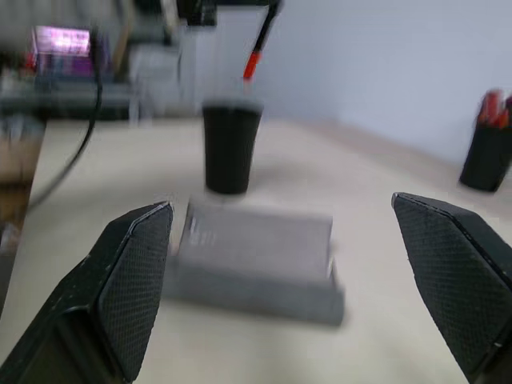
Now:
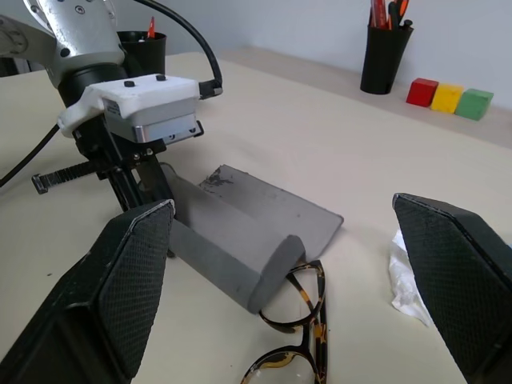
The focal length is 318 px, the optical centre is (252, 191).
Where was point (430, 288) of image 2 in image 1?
on the gripper
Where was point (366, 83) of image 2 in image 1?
[467, 176]
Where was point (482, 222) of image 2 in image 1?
on the gripper
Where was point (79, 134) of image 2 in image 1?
hidden
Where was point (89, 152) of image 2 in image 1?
hidden
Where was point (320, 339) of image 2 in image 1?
out of view
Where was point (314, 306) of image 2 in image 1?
out of view
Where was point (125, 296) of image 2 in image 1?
on the gripper
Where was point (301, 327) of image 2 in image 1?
out of view
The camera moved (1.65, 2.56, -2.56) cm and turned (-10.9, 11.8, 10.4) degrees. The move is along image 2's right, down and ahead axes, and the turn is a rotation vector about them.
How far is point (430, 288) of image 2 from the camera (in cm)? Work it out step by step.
Same point in image 1: it moves with the camera, so can't triangulate
Depth by eye: about 8.1 cm
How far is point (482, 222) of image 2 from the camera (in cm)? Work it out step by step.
Same point in image 1: it moves with the camera, so can't triangulate
Depth by eye: about 7.2 cm
